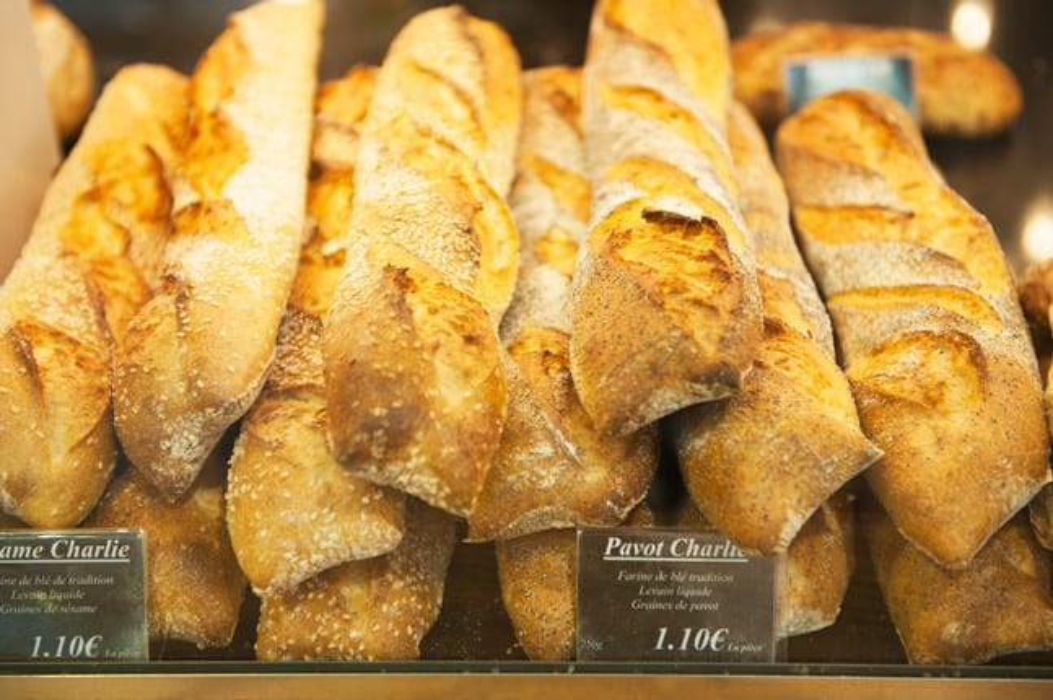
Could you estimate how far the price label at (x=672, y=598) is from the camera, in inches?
29.9 inches.
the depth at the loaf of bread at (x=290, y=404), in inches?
31.4 inches.
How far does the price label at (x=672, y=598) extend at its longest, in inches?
3.5 inches.
